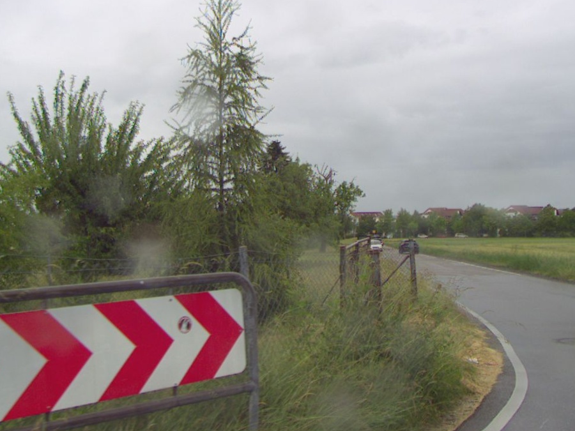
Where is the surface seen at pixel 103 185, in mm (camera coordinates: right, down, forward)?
(-5553, -885, 18475)

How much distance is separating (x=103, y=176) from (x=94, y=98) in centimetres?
299

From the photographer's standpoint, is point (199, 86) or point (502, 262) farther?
point (502, 262)

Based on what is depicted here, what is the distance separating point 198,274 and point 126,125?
9729 mm

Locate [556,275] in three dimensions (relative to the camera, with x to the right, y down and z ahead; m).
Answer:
(9.41, 2.05, 23.52)

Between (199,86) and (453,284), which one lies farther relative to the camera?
(453,284)

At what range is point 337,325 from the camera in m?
5.29

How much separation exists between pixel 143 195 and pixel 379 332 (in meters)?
14.5

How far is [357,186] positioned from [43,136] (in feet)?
149

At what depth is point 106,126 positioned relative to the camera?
2025 centimetres

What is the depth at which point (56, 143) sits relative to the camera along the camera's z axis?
19618 mm

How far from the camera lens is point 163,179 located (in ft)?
63.7

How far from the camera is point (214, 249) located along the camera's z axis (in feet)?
34.5

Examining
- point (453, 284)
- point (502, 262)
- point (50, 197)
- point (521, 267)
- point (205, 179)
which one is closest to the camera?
point (205, 179)

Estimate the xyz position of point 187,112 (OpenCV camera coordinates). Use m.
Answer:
(-1.83, -1.81, 11.30)

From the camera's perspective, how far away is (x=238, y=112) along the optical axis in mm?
11528

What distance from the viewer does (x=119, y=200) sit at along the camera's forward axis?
17.8 metres

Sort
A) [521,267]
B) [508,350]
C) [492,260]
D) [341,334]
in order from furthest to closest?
1. [492,260]
2. [521,267]
3. [508,350]
4. [341,334]

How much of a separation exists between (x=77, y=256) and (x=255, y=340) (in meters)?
10.3

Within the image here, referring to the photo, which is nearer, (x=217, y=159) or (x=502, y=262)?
(x=217, y=159)

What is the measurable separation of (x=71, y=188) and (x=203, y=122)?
8.23m

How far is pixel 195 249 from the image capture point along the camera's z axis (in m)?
10.5

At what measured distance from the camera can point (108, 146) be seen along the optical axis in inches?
740
